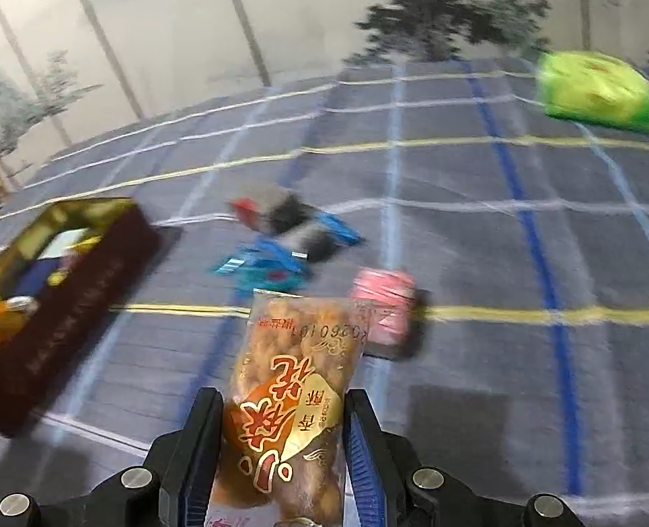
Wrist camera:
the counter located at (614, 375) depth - 178 millimeters
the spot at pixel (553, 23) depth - 890 millimeters
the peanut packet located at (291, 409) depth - 107 millimeters
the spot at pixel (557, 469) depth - 154 millimeters
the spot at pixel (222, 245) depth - 344 millimeters
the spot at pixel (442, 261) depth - 272 millimeters
